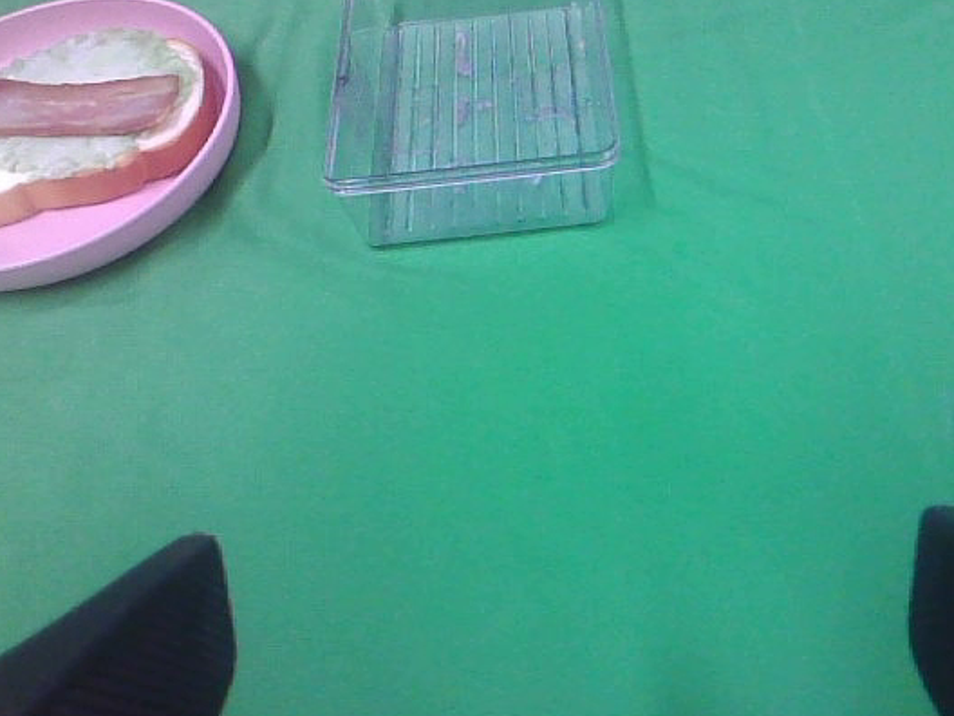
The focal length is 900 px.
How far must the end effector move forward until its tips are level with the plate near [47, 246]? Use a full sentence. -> The gripper's remaining advance to be level with the plate is 0.338 m.
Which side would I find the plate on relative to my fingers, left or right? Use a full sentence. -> Measured against the claw, the plate lies left.
